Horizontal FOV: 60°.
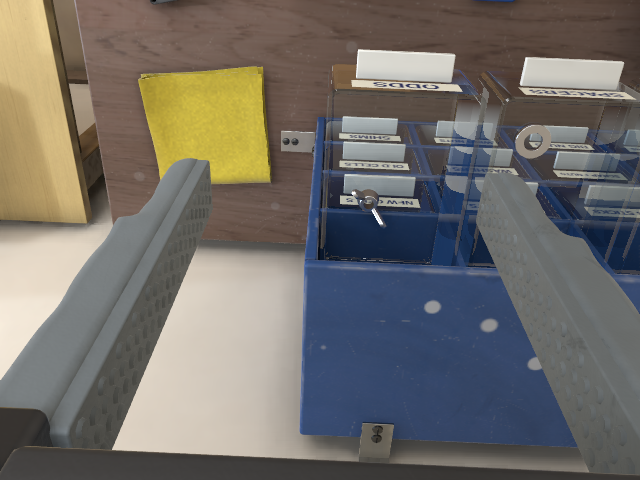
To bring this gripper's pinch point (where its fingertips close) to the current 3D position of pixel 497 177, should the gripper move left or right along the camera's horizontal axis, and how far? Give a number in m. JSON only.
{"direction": "right", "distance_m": 0.043}

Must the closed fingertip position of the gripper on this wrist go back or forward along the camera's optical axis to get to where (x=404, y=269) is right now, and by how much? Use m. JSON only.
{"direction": "forward", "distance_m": 0.184}

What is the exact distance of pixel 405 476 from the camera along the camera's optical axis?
0.199 ft

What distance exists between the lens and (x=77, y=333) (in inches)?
3.67

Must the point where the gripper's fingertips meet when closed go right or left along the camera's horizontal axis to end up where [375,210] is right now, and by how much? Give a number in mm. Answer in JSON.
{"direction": "right", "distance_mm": 32}

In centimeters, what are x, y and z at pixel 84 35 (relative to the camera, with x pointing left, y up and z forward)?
(24.4, 21.2, 57.2)

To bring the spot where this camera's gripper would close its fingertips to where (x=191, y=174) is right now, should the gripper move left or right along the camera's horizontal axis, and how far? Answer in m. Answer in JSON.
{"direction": "left", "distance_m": 0.043}

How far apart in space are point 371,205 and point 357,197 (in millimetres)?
23

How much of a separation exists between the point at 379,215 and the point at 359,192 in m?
0.023

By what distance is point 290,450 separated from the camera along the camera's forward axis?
1.456 ft

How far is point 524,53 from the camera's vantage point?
1.870ft

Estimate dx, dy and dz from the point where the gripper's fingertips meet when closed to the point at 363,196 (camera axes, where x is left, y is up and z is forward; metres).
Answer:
(-0.023, 0.016, 0.223)

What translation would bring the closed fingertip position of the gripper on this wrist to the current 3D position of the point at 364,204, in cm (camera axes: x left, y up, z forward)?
(-2.5, 1.1, 23.4)

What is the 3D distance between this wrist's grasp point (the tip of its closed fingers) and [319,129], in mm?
417

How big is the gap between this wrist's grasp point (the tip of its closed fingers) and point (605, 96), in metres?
0.221

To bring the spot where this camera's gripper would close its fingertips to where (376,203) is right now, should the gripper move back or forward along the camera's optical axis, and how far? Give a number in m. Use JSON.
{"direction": "forward", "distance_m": 0.228}

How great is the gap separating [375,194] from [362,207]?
0.013 meters

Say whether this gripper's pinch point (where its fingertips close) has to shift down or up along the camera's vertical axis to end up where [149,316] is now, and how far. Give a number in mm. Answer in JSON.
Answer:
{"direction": "down", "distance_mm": 30}

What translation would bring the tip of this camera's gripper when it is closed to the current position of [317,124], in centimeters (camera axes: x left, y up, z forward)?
(1.0, 10.8, 41.9)

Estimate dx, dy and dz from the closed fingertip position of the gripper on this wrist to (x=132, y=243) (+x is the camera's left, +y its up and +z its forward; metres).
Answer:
(0.048, -0.015, -0.048)
